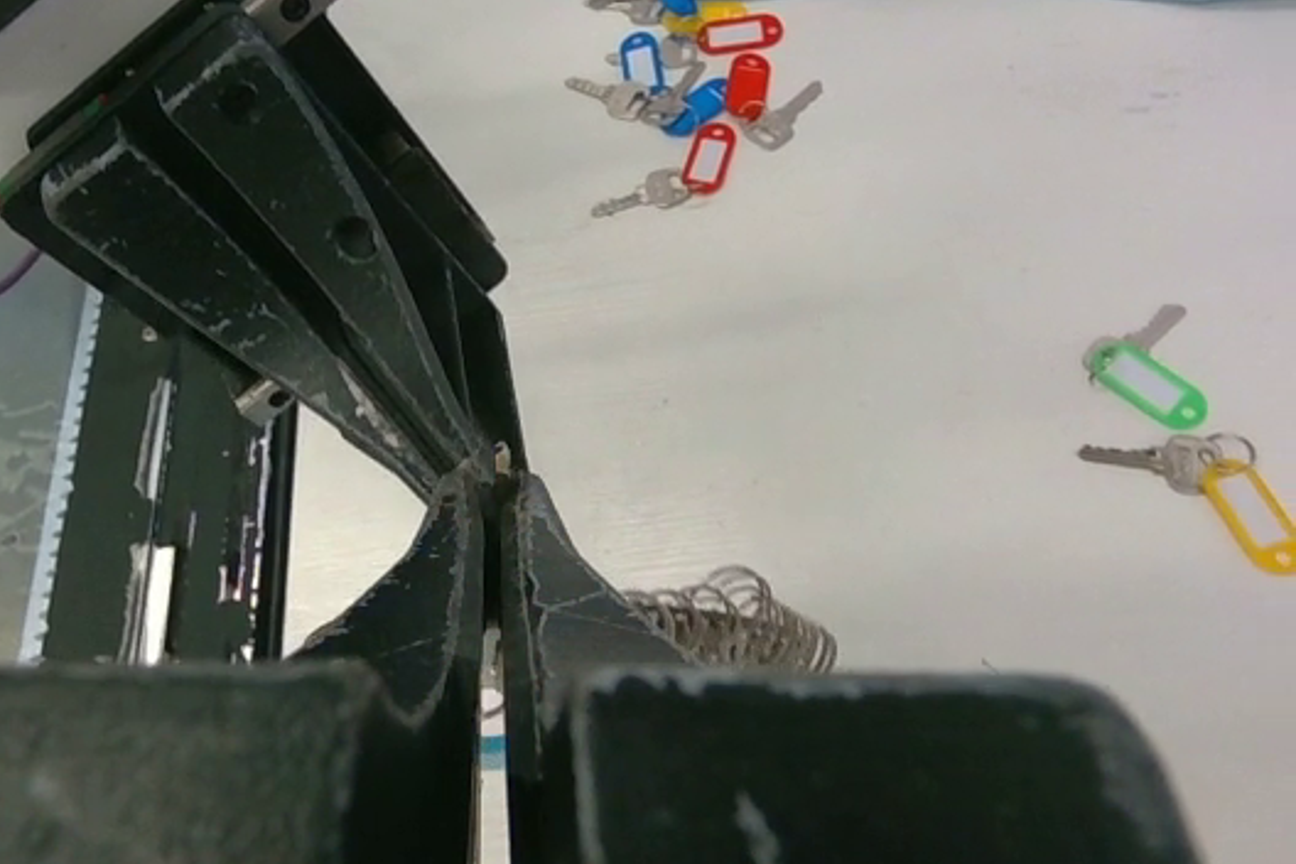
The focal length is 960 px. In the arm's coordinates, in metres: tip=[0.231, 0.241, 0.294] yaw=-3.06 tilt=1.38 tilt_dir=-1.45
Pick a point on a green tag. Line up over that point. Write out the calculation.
Green tag: pixel (1125, 366)
Going straight down, the gripper lands at: (640, 737)
Gap right in the image ≈ 0.226 m
Gap up in the image ≈ 0.146 m
Image right, in the arm's axes = (cos(yaw), sin(yaw)) = (cos(-3.06), sin(-3.06)) = (-0.997, -0.082)
Image up, in the arm's axes = (-sin(yaw), cos(yaw)) = (0.082, -0.997)
Move = gap right × image right + gap up × image up = 0.226 × (-0.997, -0.082) + 0.146 × (0.082, -0.997) = (-0.213, -0.164) m
Goal = tip + move = (0.231, 0.241) + (-0.213, -0.164) = (0.018, 0.077) m
Distance to move = √((-0.213)² + (-0.164)²) = 0.269 m
Lined up already (within 0.02 m)? 0.269 ≥ 0.02, so no
